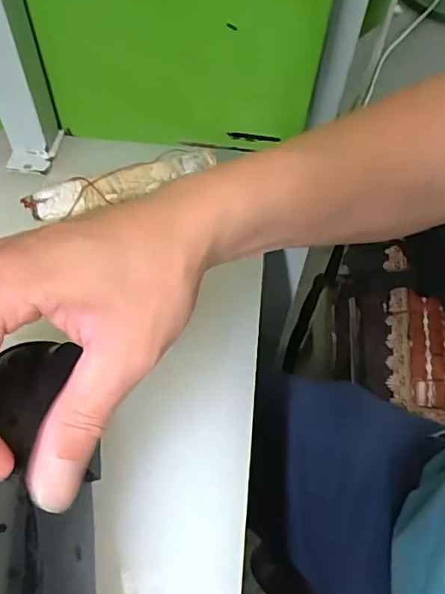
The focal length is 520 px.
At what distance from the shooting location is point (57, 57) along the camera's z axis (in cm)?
43.5

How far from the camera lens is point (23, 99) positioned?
1.239ft

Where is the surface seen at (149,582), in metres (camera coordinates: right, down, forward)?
(-0.037, 0.147, 0.262)

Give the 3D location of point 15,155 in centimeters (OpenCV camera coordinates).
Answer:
(-16.5, -11.3, 41.7)

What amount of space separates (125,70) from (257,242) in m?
0.266

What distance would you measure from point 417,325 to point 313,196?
16.16 inches

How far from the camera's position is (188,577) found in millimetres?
265

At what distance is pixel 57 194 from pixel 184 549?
10.02 inches

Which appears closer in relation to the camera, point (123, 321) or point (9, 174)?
point (123, 321)

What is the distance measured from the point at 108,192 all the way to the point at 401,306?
0.411 meters

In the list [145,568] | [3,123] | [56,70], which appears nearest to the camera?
[145,568]

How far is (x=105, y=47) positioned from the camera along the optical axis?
42.7cm

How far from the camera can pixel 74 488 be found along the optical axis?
20.8 cm

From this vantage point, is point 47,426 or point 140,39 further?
point 140,39

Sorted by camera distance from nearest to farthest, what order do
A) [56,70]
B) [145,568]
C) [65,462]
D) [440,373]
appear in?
[65,462], [145,568], [56,70], [440,373]

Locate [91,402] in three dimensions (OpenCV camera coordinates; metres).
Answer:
(-0.053, 0.043, 0.210)

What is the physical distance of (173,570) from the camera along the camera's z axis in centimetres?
26.7

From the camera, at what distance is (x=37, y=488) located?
204 mm

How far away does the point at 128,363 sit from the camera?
0.697 ft

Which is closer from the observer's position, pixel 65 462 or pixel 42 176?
pixel 65 462

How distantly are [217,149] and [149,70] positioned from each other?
3.93 inches

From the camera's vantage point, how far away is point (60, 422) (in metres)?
0.209

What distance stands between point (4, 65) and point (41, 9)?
0.076 metres
